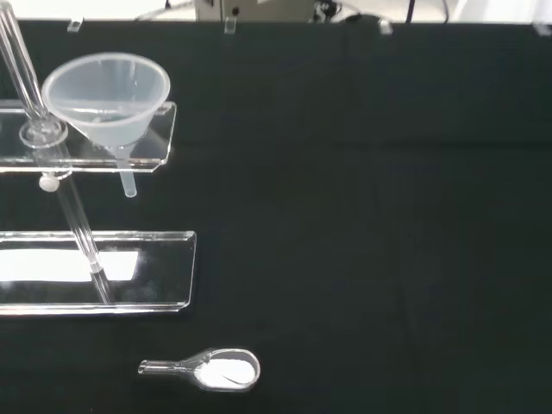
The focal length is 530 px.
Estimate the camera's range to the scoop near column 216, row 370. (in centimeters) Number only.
46.9
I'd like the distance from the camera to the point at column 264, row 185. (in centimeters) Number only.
64.1
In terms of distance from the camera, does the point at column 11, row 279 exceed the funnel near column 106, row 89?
yes
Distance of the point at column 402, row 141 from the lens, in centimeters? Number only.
70.8
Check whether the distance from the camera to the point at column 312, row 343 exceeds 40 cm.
yes
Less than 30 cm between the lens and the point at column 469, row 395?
no
